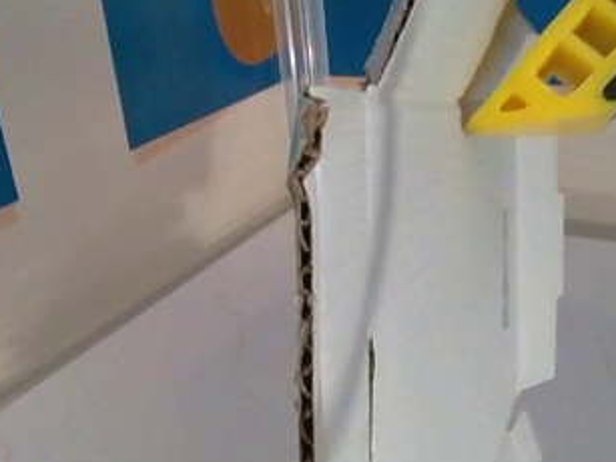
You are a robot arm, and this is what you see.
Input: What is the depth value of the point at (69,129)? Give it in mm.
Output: 642 mm.
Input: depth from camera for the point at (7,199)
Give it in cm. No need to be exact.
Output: 60 cm.
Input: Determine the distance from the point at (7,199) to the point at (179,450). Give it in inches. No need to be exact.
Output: 9 in.
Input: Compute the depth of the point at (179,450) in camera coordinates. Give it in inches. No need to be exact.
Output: 20 in.
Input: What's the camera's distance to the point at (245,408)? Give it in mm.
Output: 547 mm.
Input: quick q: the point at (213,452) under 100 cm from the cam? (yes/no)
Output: Yes.
